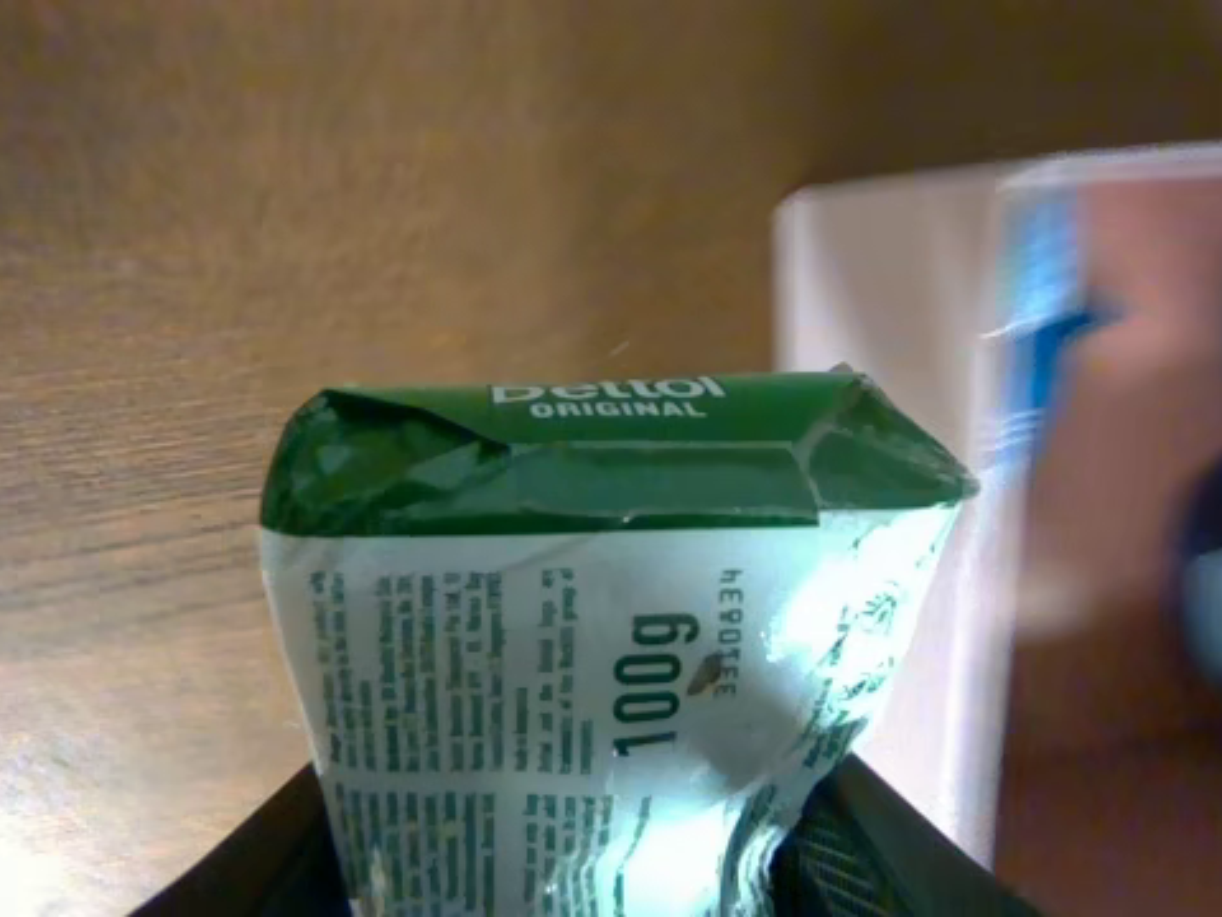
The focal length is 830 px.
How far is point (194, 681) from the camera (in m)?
0.224
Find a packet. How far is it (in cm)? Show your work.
Pixel: (602, 569)
Edges: (287, 660), (908, 639)
Size in the image = √((908 − 287)² + (660 − 639)²) = 621 px
Real size ≈ 4.7 cm
Distance from the camera = focal length × real size / size in the image = 830 × 4.7 / 621 = 6.3 cm
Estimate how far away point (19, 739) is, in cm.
21.9
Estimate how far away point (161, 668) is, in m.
0.221
